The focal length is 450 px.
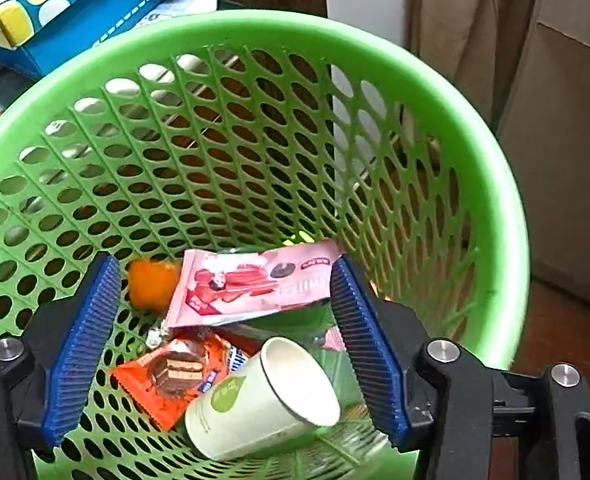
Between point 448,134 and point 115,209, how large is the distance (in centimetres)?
22.7

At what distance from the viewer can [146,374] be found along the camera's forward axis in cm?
30.8

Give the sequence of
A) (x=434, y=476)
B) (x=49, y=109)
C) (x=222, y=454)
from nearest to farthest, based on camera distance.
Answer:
(x=434, y=476)
(x=49, y=109)
(x=222, y=454)

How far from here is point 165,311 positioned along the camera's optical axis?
0.317m

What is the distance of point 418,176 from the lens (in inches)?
8.86

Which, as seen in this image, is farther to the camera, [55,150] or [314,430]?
[314,430]

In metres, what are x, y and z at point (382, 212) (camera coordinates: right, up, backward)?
(0.056, 0.016, -0.282)

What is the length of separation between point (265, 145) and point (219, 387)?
6.56 inches

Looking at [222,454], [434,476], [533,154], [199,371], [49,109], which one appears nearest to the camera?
[434,476]

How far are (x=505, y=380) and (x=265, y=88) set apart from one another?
9.07 inches

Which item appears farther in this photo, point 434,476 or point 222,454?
point 222,454

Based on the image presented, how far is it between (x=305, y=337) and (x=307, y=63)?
0.643ft

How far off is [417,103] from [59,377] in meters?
0.186

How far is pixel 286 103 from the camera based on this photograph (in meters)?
0.265

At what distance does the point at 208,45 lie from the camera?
0.784 feet

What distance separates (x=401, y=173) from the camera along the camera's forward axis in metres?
0.239

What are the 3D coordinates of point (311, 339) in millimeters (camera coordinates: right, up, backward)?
(14, -75, -332)

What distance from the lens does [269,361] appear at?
0.848 ft

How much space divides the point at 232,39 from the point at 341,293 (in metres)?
0.184

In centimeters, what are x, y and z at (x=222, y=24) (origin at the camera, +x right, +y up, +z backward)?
(-3.9, 12.2, -22.9)

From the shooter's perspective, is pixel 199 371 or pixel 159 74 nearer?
pixel 159 74

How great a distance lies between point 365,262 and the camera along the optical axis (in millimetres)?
334

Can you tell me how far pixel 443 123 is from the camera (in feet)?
0.619
